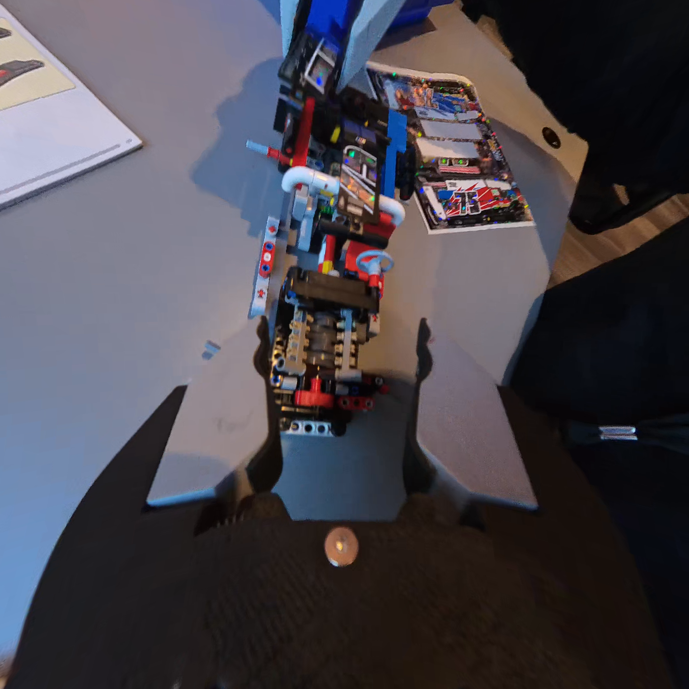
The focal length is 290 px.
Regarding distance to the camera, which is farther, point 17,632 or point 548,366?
point 548,366

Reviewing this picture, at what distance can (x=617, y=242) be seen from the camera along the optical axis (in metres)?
1.769

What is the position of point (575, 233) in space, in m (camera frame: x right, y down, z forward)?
(1.289, -0.617, 1.611)

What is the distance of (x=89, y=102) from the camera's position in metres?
0.190

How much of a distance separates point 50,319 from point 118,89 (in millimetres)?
169

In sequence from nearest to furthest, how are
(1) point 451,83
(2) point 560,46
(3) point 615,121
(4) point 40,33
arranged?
1. (4) point 40,33
2. (2) point 560,46
3. (3) point 615,121
4. (1) point 451,83

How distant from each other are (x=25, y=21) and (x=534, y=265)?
455 mm

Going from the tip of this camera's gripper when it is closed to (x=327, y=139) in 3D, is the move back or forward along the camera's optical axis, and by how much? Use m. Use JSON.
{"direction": "forward", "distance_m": 0.054}

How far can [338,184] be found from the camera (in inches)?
6.52

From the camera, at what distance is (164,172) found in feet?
0.650

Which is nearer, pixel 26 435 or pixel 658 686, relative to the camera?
pixel 658 686

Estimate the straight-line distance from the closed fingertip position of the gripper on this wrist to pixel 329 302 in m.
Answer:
0.017

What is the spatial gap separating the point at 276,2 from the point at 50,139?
0.835 ft

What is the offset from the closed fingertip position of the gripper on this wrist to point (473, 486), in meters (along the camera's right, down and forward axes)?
(0.028, 0.046, -0.090)

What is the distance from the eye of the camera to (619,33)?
223 mm

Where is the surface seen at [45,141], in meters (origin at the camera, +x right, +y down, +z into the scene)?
(-0.180, -0.123, 0.175)

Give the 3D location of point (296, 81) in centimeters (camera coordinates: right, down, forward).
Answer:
(-2.3, -12.5, 13.7)

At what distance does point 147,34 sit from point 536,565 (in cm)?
37.0

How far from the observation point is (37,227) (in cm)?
16.4

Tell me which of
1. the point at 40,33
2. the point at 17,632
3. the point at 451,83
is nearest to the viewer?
the point at 17,632

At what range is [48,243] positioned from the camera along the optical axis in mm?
164

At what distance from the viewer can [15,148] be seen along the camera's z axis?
168mm

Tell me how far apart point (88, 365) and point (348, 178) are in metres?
0.176

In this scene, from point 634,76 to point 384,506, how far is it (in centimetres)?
39.3

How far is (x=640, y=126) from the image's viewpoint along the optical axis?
0.854 ft

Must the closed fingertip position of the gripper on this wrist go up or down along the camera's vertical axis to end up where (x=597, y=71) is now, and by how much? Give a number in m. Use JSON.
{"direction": "up", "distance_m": 0.216}

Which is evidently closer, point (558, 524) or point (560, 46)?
point (558, 524)
